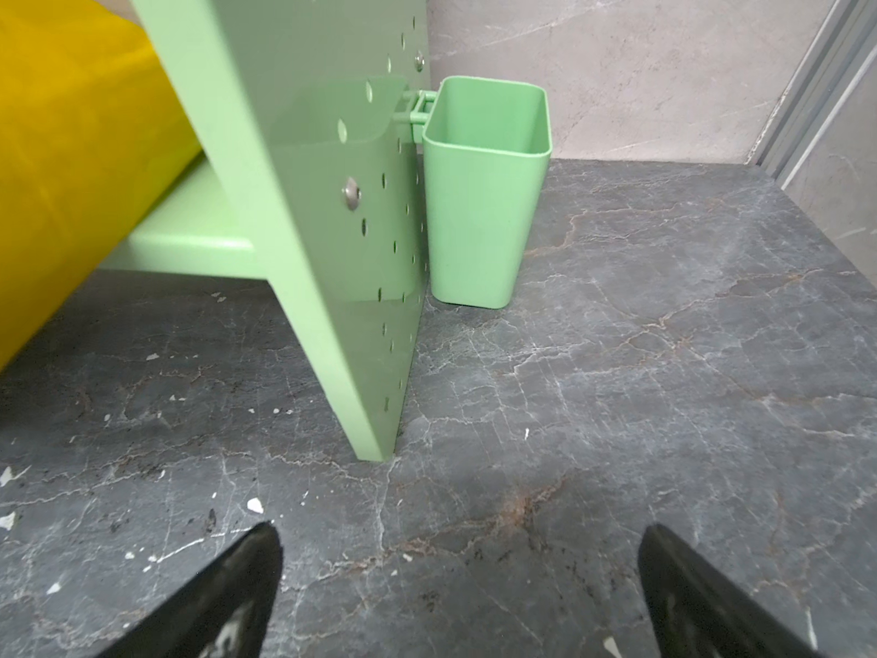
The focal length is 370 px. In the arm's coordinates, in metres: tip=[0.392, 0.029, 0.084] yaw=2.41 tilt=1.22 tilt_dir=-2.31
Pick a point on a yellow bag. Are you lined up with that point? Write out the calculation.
Yellow bag: pixel (77, 140)
Going straight down, the gripper lands at: (464, 599)
Gap right in the image ~ -0.082 m
Gap up in the image ~ 0.050 m
Image right, in the arm's axes = (cos(yaw), sin(yaw)) = (cos(2.41), sin(2.41)) = (-0.744, 0.668)
Image up, in the arm's axes = (-sin(yaw), cos(yaw)) = (-0.668, -0.744)
Move = gap right * image right + gap up * image up = -0.082 * (-0.744, 0.668) + 0.050 * (-0.668, -0.744) = (0.028, -0.092) m
Target = tip + move = (0.392, 0.029) + (0.028, -0.092) = (0.420, -0.063) m
Distance to move = sqrt(0.028**2 + (-0.092)**2) = 0.096 m
Lined up (within 0.02 m)? 0.096 >= 0.02, so no
